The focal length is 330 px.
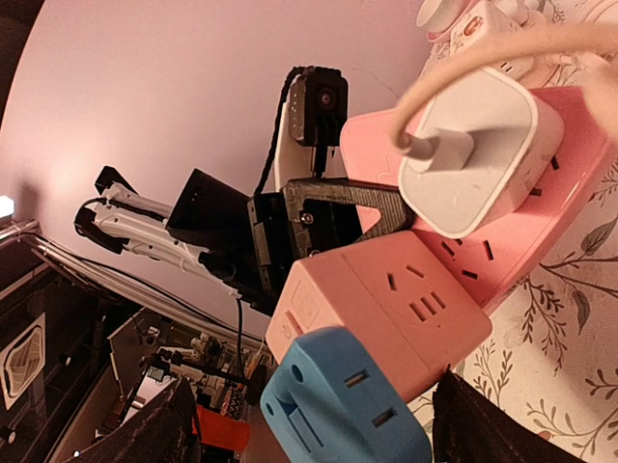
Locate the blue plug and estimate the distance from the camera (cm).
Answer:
(339, 405), 7.2 cm

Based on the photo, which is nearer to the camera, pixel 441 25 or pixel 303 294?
pixel 303 294

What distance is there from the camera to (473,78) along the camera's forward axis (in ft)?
0.202

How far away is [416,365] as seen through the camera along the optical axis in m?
0.089

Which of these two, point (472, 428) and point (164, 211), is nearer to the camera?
point (472, 428)

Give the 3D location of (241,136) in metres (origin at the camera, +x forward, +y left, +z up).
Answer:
(0.659, 0.144, 0.194)

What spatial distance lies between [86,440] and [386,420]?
228.72 inches

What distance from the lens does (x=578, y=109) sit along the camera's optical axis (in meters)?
0.071

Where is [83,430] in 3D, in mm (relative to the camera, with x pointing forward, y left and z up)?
(3520, 3458, -3066)

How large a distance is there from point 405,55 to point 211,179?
0.587 metres

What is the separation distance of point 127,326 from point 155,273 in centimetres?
24.6

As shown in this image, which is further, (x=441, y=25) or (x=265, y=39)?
(x=265, y=39)

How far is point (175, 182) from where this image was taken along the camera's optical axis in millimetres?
673

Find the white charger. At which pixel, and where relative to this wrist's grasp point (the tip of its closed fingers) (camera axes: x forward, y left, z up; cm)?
(478, 146), offset (-2.8, -3.6, 7.1)

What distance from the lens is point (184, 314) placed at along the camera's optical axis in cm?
73.1

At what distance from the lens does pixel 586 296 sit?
0.140 m

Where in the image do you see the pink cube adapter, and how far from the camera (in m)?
[386, 309], 0.101 m

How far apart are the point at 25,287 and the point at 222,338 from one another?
319.1cm

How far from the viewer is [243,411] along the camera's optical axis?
79.4cm

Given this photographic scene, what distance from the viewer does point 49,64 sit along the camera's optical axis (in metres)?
0.551
